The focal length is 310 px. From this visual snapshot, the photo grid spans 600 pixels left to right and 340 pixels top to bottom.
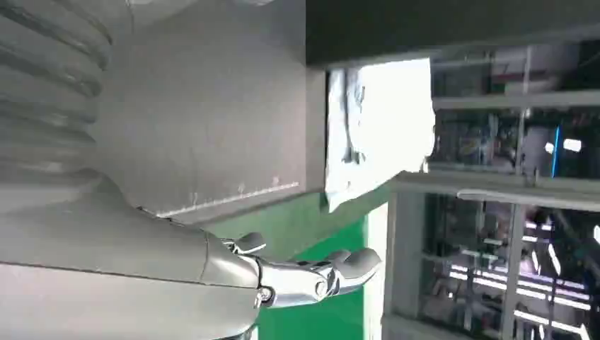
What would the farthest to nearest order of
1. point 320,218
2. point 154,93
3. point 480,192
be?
point 480,192 → point 320,218 → point 154,93

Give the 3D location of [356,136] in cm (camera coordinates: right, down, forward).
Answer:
(7.9, -5.1, 43.8)

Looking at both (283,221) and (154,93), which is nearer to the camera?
(154,93)

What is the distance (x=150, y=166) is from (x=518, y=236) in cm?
261.2

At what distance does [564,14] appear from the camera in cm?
21.4

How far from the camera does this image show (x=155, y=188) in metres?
0.208

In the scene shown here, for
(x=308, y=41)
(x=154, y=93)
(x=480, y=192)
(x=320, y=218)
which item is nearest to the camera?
(x=154, y=93)

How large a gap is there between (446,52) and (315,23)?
0.140 meters

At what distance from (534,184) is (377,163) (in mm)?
2115

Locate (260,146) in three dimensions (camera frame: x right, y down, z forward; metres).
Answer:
(-0.038, -0.024, 0.293)

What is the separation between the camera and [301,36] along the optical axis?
1.095ft

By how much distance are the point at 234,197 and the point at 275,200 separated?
6.0 cm

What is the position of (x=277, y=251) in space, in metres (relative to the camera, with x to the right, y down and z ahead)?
(-0.031, 0.101, 0.389)

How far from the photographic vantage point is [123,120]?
7.33 inches

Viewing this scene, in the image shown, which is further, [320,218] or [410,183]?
[410,183]

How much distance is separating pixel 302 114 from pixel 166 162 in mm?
175

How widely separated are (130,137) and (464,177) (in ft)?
8.164

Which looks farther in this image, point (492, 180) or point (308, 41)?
point (492, 180)

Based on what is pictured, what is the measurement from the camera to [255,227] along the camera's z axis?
351 mm

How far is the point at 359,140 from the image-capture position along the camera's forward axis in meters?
0.439

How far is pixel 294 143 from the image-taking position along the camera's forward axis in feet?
1.114

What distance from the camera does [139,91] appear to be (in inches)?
7.58

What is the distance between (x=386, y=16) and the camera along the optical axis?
0.933 feet
